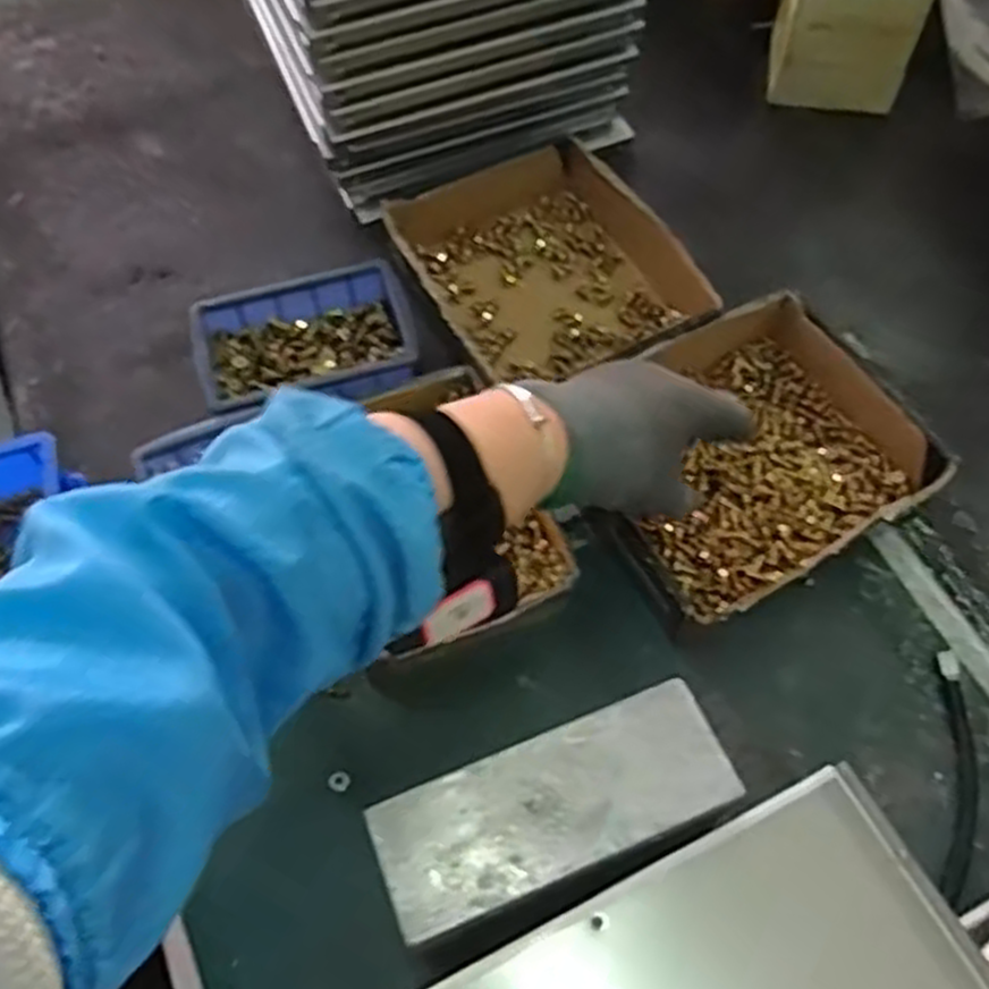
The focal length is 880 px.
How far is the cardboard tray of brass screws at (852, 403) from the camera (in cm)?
57.5
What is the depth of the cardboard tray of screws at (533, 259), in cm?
65.5
